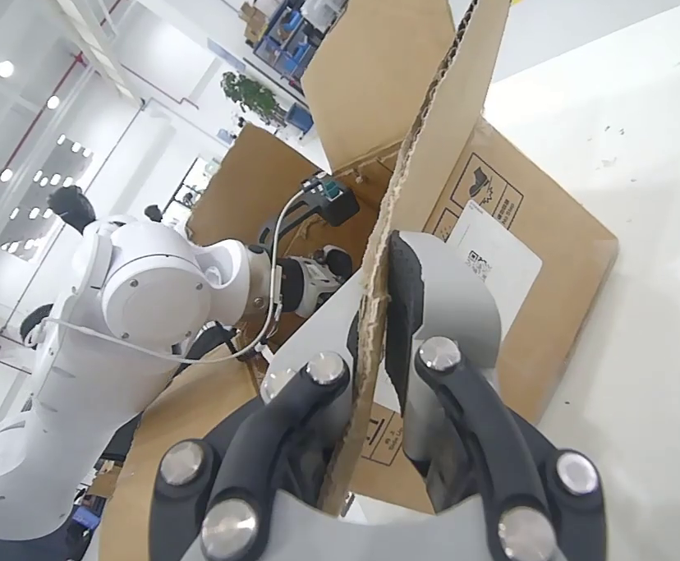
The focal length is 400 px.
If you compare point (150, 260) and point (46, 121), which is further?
point (46, 121)

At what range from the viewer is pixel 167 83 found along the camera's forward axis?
297.92 inches

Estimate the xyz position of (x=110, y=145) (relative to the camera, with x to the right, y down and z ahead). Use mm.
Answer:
(-4440, -2585, 7904)

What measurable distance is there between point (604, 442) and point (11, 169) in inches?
372.33

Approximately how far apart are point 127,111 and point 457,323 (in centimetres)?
950.3

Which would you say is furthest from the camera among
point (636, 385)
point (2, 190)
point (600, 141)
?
point (2, 190)

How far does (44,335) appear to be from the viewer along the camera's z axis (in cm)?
33.8

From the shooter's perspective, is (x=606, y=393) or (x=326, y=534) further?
(x=606, y=393)

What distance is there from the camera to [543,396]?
26.1cm

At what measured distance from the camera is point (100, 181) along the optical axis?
24.685 ft

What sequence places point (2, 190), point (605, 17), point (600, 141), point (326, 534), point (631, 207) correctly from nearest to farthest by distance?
point (326, 534)
point (631, 207)
point (600, 141)
point (605, 17)
point (2, 190)

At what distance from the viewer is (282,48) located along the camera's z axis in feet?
21.95

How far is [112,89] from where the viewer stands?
782.2 cm

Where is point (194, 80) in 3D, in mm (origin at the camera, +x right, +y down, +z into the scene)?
(-2813, -3798, 7623)

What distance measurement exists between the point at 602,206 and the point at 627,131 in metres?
0.08

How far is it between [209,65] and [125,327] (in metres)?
8.65

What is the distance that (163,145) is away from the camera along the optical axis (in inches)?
308.54

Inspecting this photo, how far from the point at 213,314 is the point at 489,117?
0.47 metres

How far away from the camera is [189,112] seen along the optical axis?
305.40 inches

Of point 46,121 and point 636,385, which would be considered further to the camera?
point 46,121

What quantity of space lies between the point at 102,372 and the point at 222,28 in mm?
7726

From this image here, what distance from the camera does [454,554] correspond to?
0.06 m

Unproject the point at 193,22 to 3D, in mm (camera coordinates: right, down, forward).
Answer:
(-2391, -4126, 6333)
